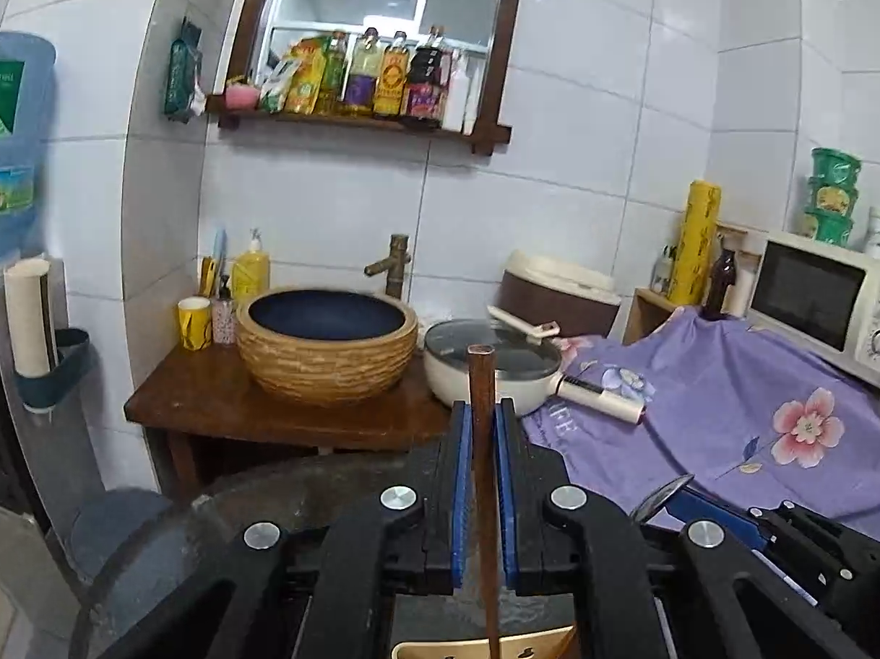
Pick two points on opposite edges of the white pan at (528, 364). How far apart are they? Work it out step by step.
Physical span ≈ 17.8 cm
Edge pixels: (528, 413), (540, 327)
Span in the image = sqrt((540 - 528)^2 + (413 - 327)^2) = 87 px
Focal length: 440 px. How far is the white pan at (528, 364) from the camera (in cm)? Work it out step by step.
Depth = focal length * physical span / span in the image = 440 * 17.8 / 87 = 90.0 cm
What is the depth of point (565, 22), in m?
1.062
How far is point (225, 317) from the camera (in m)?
0.915
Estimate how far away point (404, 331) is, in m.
0.839
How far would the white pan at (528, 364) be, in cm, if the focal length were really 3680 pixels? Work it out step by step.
Depth = focal length * physical span / span in the image = 3680 * 17.8 / 87 = 752.9 cm
